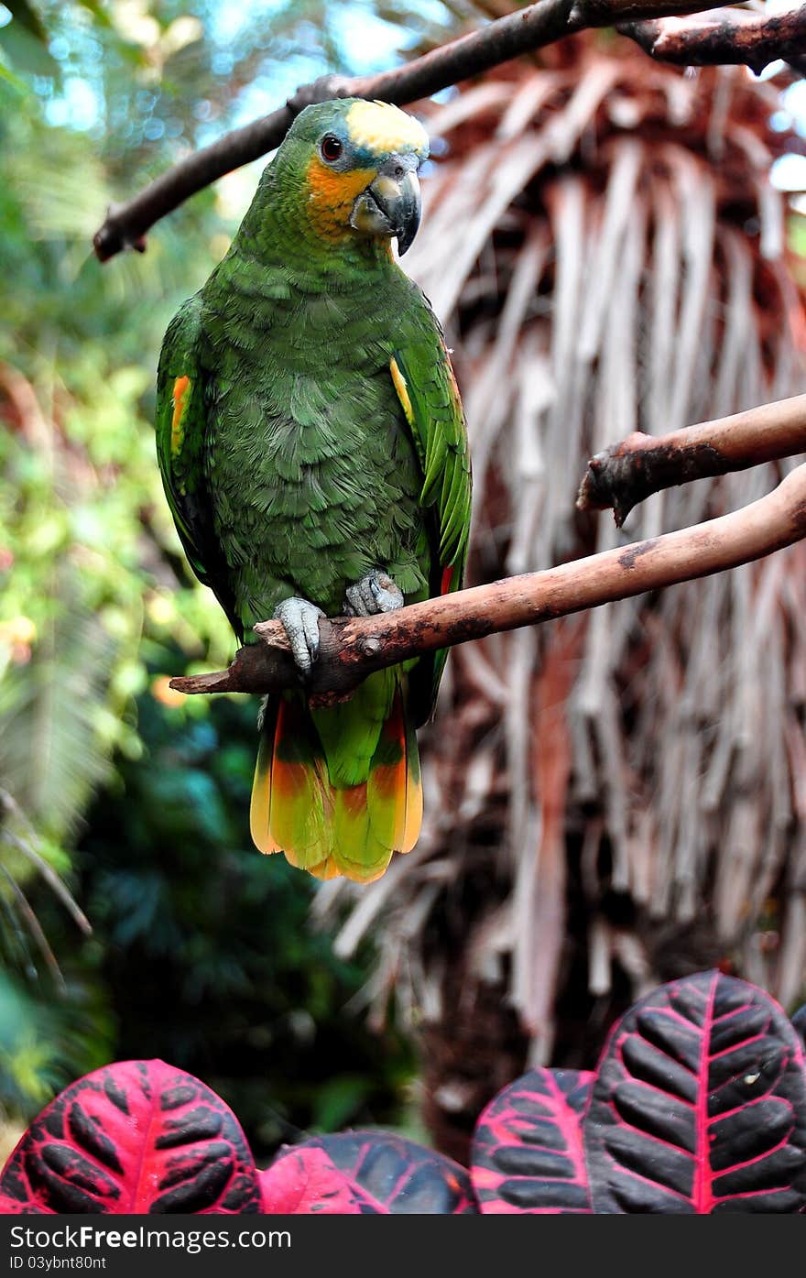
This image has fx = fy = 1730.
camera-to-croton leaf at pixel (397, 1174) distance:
60.8 centimeters
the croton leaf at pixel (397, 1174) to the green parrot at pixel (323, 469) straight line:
28.5 centimeters
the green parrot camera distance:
72.1 centimeters
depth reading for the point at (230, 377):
72.4 centimeters
